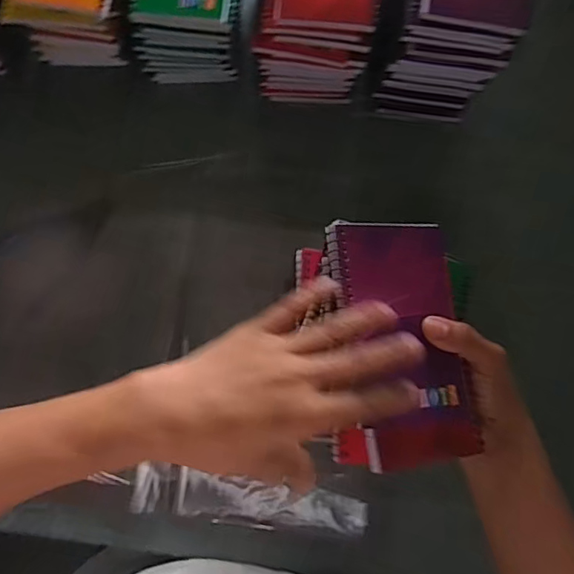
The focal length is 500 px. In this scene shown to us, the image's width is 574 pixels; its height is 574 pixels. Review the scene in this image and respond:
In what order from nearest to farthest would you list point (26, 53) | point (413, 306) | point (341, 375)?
point (341, 375) < point (413, 306) < point (26, 53)

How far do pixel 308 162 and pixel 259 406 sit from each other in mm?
292

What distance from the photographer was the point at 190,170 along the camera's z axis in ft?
1.534

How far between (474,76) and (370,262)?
0.711 feet

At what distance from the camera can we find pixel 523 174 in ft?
1.713

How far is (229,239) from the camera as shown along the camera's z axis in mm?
462

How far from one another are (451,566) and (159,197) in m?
0.381

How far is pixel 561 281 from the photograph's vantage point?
1.590 feet

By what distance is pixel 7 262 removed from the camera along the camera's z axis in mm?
431

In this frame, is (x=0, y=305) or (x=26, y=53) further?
(x=26, y=53)

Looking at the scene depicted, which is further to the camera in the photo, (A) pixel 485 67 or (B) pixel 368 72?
(B) pixel 368 72

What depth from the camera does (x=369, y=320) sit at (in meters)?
0.301

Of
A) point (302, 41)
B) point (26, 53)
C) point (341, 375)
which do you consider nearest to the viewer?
point (341, 375)

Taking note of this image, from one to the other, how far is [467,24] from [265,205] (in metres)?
0.224

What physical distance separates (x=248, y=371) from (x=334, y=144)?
0.961ft

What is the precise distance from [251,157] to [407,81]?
0.513 ft

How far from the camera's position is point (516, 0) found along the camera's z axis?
1.310 feet

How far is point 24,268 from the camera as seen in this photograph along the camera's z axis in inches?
16.96

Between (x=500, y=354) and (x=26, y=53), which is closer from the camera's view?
(x=500, y=354)

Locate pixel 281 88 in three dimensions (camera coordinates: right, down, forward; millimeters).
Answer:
(-6, -192, 469)

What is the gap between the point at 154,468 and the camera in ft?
1.405

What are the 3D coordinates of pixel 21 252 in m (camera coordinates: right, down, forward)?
(-0.243, -0.031, 0.434)

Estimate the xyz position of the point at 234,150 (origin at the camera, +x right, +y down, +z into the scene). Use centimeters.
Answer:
(-5.2, -13.3, 47.5)
